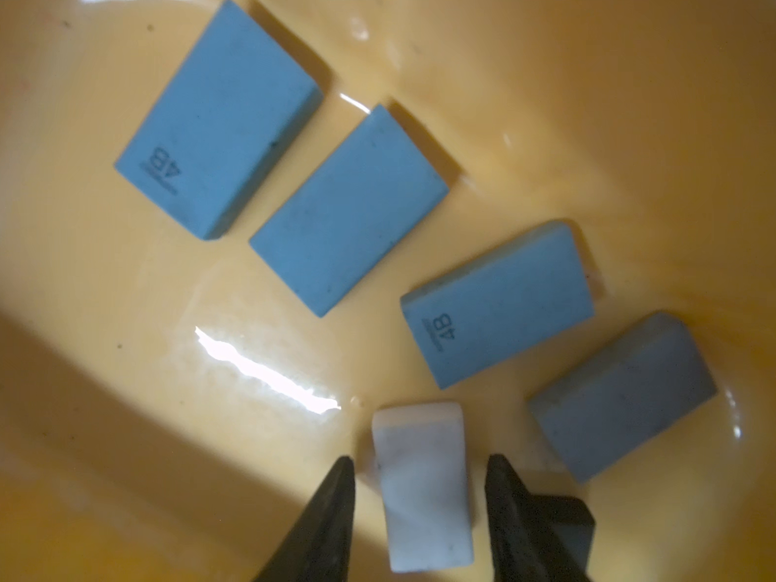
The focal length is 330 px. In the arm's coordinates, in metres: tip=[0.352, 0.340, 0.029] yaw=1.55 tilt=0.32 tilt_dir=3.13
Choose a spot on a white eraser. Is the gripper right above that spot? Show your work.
White eraser: pixel (417, 433)
Spot straight below the gripper: (423, 475)
Gap right in the image ~ -0.002 m
Gap up in the image ~ 0.015 m
Image right, in the arm's axes = (cos(yaw), sin(yaw)) = (cos(1.55), sin(1.55)) = (0.021, 1.000)
Image up, in the arm's axes = (-sin(yaw), cos(yaw)) = (-1.000, 0.021)
Move = gap right * image right + gap up * image up = -0.002 * (0.021, 1.000) + 0.015 * (-1.000, 0.021) = (-0.015, -0.002) m
Target = tip + move = (0.352, 0.340) + (-0.015, -0.002) = (0.337, 0.338) m
Distance to move = sqrt((-0.015)**2 + (-0.002)**2) = 0.015 m
Lined up (within 0.02 m)? 0.015 < 0.02, so yes
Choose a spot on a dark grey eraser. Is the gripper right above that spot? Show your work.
Dark grey eraser: pixel (643, 382)
Spot straight below the gripper: (423, 475)
Gap right in the image ~ 0.055 m
Gap up in the image ~ 0.029 m
Image right, in the arm's axes = (cos(yaw), sin(yaw)) = (cos(1.55), sin(1.55)) = (0.021, 1.000)
Image up, in the arm's axes = (-sin(yaw), cos(yaw)) = (-1.000, 0.021)
Move = gap right * image right + gap up * image up = 0.055 * (0.021, 1.000) + 0.029 * (-1.000, 0.021) = (-0.028, 0.056) m
Target = tip + move = (0.352, 0.340) + (-0.028, 0.056) = (0.324, 0.396) m
Distance to move = sqrt((-0.028)**2 + 0.056**2) = 0.063 m
Lined up (within 0.02 m)? 0.063 >= 0.02, so no
